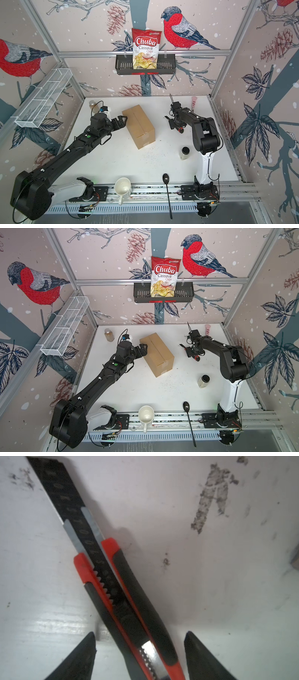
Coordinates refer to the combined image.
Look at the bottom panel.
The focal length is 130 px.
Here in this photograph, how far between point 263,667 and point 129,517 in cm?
19.2

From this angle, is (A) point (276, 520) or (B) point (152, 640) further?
(A) point (276, 520)

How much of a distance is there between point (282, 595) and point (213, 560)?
0.081 m

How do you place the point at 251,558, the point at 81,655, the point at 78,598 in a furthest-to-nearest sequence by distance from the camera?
1. the point at 251,558
2. the point at 78,598
3. the point at 81,655

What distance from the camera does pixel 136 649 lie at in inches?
3.27

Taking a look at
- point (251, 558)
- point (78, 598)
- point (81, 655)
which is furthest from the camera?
point (251, 558)

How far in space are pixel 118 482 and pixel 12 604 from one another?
0.107 meters

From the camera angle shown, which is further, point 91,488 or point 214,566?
point 214,566

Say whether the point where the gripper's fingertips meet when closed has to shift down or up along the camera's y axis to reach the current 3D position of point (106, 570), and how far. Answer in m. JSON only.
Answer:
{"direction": "up", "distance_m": 0.048}

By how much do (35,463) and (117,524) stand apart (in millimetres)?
56

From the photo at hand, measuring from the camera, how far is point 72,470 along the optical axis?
0.075 m

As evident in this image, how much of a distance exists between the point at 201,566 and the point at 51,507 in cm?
11.4

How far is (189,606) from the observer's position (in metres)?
0.109

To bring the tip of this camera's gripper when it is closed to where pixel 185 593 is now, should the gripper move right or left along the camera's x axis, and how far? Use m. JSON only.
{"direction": "right", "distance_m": 0.036}

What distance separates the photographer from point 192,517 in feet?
0.314

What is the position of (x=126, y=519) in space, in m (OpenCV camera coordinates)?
(-0.016, -0.032, 0.086)

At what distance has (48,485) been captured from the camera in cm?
7.1

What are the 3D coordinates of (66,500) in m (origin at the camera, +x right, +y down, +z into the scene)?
(-0.052, -0.039, 0.074)

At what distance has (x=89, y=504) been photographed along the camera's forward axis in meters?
0.080

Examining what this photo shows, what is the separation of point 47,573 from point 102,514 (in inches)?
2.13

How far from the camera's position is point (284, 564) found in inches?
4.71

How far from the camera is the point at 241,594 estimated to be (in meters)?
0.117

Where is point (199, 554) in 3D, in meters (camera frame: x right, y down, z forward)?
(0.039, -0.010, 0.102)

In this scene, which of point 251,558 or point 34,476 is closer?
point 34,476

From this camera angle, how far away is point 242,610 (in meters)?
0.120

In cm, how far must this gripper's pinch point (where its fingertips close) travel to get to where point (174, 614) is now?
3.3

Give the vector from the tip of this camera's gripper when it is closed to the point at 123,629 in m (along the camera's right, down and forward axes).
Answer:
(-0.010, -0.012, -0.014)
